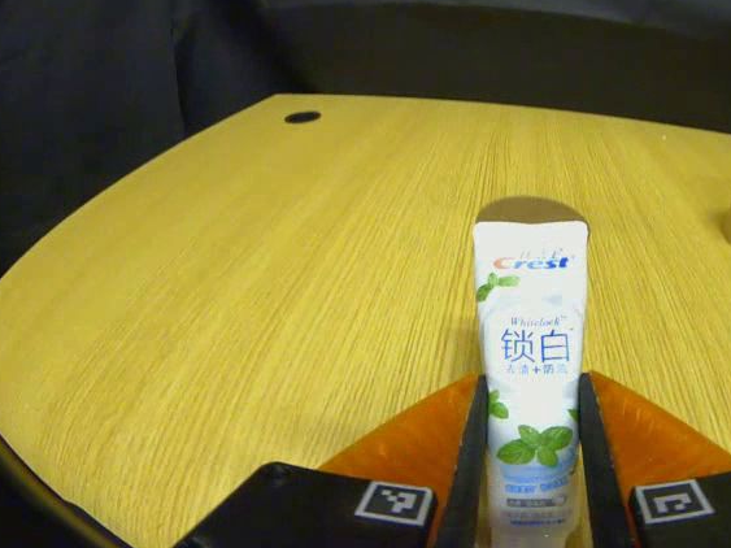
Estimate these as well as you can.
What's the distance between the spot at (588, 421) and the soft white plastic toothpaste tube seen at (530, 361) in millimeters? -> 30
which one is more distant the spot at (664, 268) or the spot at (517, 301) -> spot at (664, 268)
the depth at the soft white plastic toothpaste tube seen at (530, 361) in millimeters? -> 125
